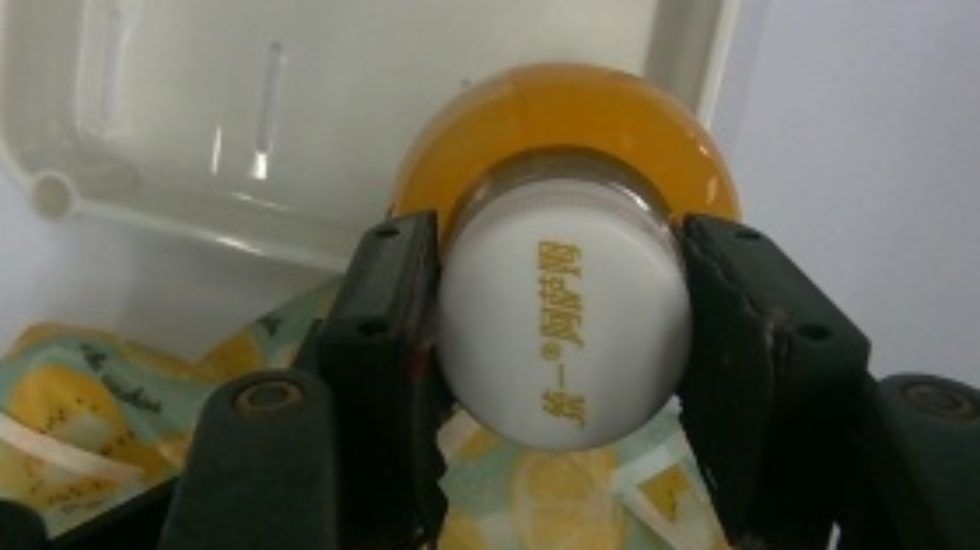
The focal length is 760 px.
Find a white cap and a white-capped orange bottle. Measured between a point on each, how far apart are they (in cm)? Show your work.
White cap: pixel (565, 306), depth ≈ 9.1 cm
White-capped orange bottle: pixel (565, 162), depth ≈ 10.8 cm
Difference across the image ≈ 1.9 cm
Depth difference = 10.8 − 9.1 = 1.7 cm
Distance = √(difference across the image² + depth difference²) = √(1.9² + 1.7²) = 2.5 cm
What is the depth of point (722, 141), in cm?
24.7
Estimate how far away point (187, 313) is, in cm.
26.9
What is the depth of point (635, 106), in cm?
12.3
